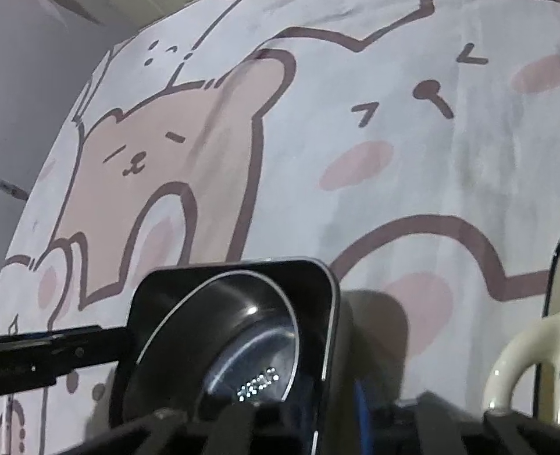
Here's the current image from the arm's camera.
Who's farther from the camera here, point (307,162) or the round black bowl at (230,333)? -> point (307,162)
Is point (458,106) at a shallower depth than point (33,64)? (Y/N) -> Y
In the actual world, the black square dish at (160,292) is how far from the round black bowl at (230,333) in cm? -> 4.6 cm
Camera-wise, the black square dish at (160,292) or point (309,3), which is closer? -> the black square dish at (160,292)
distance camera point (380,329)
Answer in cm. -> 21.0 cm
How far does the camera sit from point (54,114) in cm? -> 91.7 cm
